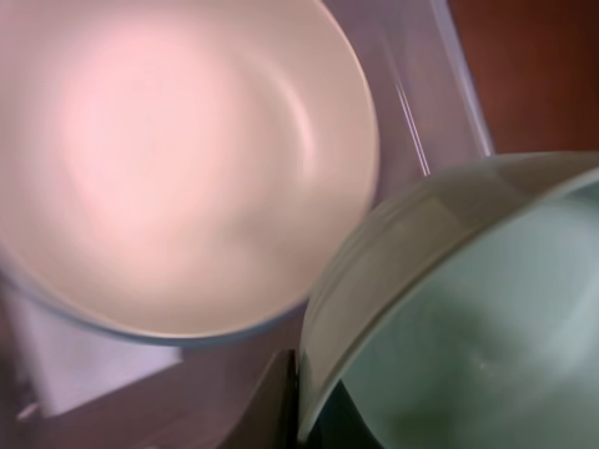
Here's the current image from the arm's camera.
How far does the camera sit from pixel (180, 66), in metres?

0.240 metres.

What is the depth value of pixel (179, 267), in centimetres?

23.5 centimetres.

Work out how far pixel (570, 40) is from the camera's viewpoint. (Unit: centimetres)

54.1 centimetres.

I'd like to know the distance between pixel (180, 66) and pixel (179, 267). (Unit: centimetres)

11.9 centimetres.

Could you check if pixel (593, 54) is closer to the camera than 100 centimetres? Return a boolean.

True

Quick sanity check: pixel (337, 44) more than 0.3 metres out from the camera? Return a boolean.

False

